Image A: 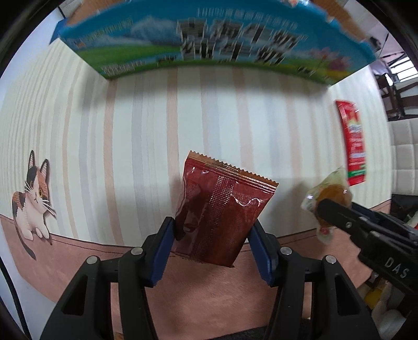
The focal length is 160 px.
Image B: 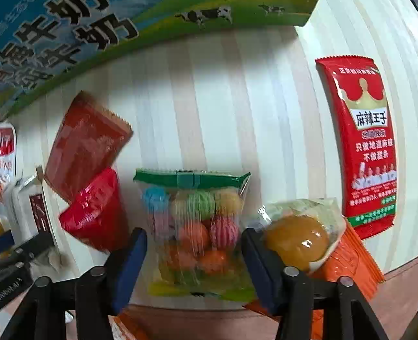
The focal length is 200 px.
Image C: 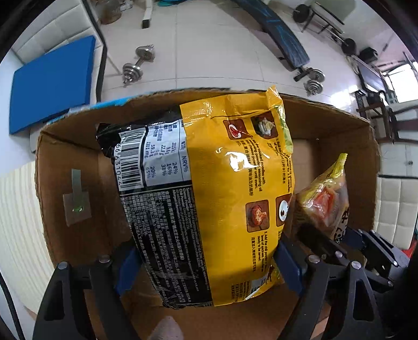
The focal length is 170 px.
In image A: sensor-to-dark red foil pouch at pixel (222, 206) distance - 0.096 meters
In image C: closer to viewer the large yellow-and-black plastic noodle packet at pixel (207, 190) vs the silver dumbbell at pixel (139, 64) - The large yellow-and-black plastic noodle packet
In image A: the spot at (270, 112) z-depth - 0.163 meters
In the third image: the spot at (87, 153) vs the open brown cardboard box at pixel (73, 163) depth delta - 0.024 meters
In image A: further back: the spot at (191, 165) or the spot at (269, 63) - The spot at (269, 63)
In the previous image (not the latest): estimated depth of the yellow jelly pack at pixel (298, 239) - 0.094 meters
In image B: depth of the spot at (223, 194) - 0.109 meters
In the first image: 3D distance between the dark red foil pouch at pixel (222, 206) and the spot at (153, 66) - 0.176 meters
